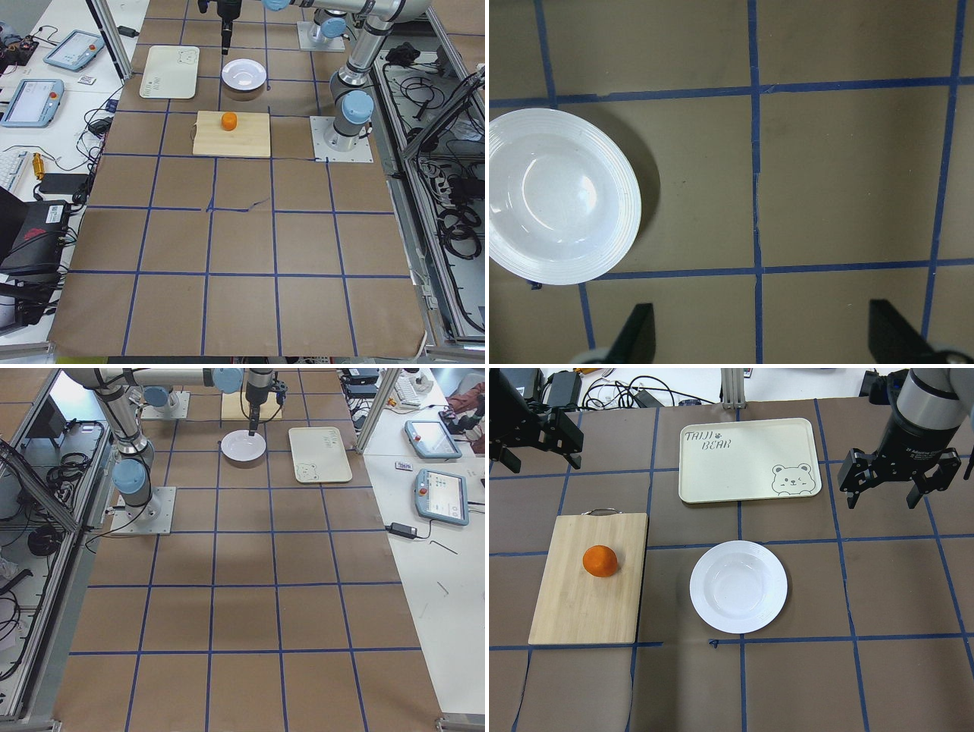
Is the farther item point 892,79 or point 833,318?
point 833,318

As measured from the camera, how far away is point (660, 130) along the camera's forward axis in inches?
17.14

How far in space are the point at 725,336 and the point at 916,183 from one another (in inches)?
13.23

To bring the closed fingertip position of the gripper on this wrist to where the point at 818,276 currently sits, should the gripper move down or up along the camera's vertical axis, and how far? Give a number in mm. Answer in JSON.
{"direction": "down", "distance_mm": 72}

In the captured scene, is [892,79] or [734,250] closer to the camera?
[892,79]

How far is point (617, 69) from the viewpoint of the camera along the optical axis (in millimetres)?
418

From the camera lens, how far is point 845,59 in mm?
413

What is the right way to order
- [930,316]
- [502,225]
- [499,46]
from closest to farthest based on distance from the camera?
[499,46]
[502,225]
[930,316]

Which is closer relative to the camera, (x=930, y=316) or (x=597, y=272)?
(x=597, y=272)

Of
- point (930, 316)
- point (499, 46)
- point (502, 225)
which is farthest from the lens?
point (930, 316)

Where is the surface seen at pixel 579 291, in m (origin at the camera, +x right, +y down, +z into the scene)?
(-0.215, 0.152, 0.492)

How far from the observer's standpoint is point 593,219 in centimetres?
45.2

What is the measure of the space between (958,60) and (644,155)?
15.50 inches

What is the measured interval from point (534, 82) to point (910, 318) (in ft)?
1.93

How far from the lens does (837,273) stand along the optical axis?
0.48 meters

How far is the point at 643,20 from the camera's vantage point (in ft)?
1.33

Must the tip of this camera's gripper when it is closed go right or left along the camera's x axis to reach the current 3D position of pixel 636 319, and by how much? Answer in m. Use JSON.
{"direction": "left", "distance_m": 0.048}

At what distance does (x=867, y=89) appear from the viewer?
0.42 metres

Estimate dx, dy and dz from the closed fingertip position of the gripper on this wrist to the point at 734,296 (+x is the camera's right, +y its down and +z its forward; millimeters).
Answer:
(-9, 102, 333)

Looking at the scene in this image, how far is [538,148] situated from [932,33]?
484 mm

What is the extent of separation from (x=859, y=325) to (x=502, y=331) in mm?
519

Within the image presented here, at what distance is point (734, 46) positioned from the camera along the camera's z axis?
41.1 cm

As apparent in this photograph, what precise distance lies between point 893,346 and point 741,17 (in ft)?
1.23

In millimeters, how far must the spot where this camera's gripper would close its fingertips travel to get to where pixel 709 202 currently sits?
303

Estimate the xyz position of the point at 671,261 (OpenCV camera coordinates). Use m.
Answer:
(-0.083, 0.108, 0.480)

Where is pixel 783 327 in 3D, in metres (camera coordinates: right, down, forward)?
(0.072, 0.209, 0.505)

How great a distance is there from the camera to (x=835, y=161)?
0.44 metres
